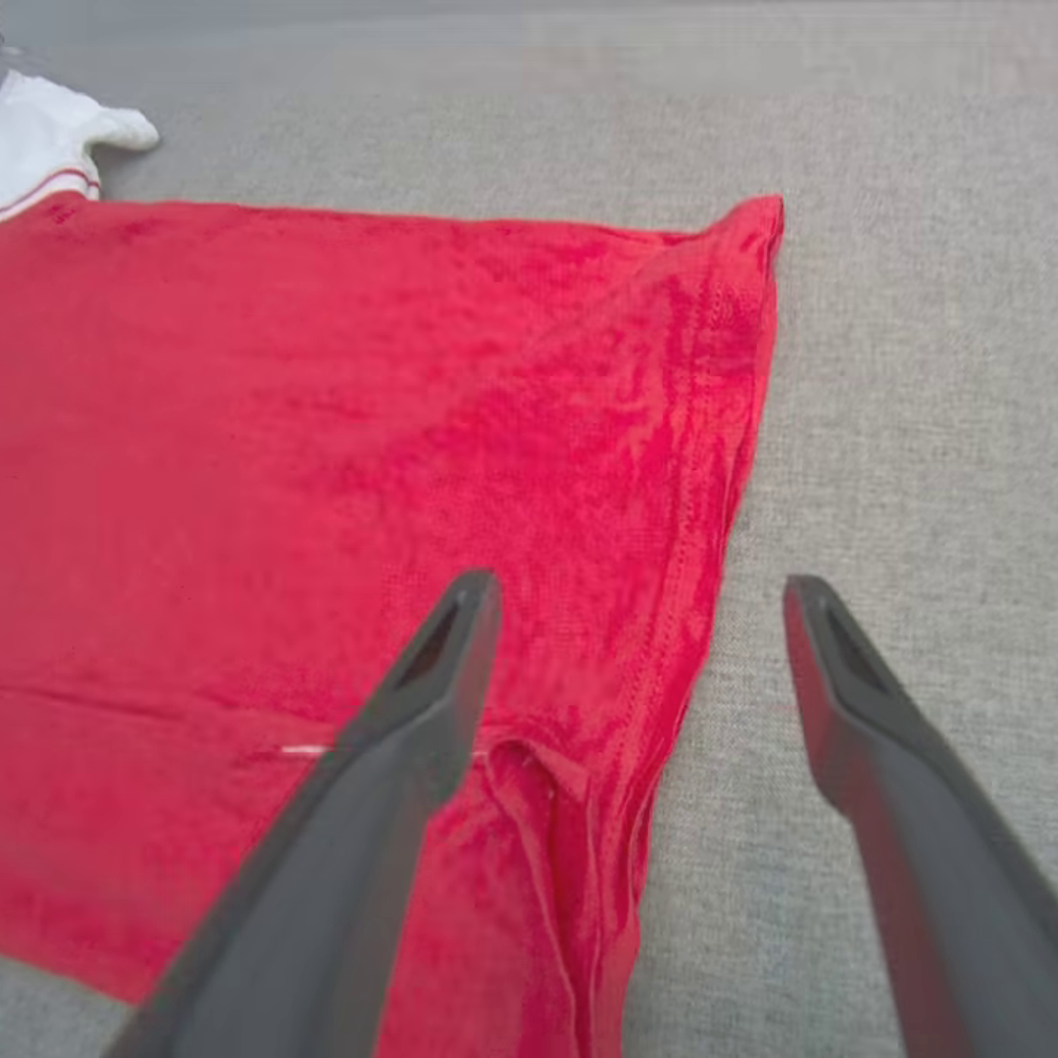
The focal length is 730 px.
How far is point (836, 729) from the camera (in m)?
0.084
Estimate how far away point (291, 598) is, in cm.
20.2
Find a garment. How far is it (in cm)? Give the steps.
Position in the image: (263, 440)
Opposite edges: (124, 1000), (251, 208)
Size in pixels = √((251 - 124)² + (1000 - 208)²) = 802 px
True size ≈ 26.1 cm
Distance from the camera = focal length × true size / size in pixels = 730 × 26.1 / 802 = 23.8 cm
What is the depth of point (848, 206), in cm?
24.8
